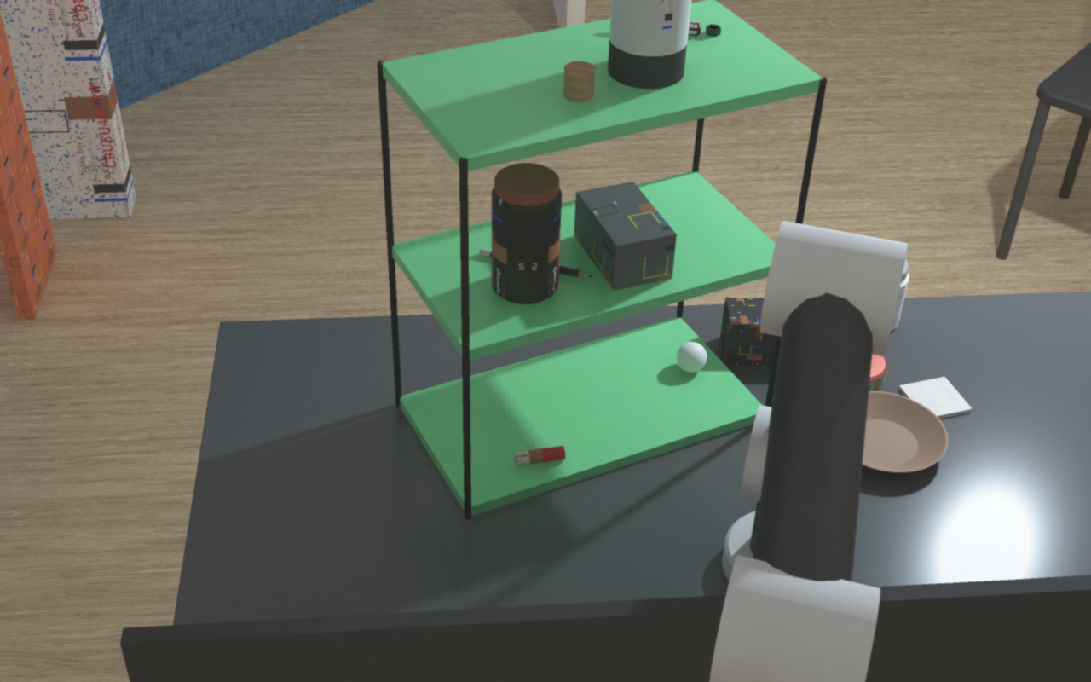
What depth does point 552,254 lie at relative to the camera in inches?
62.40

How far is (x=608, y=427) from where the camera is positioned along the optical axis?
182.6cm

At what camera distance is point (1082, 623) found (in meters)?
1.466

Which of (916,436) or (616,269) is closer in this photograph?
(616,269)

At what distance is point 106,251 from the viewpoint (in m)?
3.270

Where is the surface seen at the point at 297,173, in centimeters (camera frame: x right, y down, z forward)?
(-65.5, -44.1, 357.8)

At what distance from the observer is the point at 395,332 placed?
1.791 m

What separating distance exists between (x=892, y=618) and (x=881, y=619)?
0.012 metres

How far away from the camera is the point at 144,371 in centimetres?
292.1

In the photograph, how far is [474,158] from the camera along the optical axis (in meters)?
1.396

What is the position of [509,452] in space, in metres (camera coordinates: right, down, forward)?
(-0.048, 0.146, 1.783)

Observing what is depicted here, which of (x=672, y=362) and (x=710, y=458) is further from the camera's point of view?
(x=672, y=362)

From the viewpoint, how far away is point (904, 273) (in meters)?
1.974

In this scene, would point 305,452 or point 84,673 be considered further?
point 84,673

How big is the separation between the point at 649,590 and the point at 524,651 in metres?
0.261

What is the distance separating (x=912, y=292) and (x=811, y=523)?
2.220m

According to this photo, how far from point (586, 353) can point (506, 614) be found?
2.073 feet

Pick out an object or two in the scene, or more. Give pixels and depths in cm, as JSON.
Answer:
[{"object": "cylinder", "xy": [579, 81], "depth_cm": 147.6}, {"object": "ball", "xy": [691, 357], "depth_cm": 189.5}]
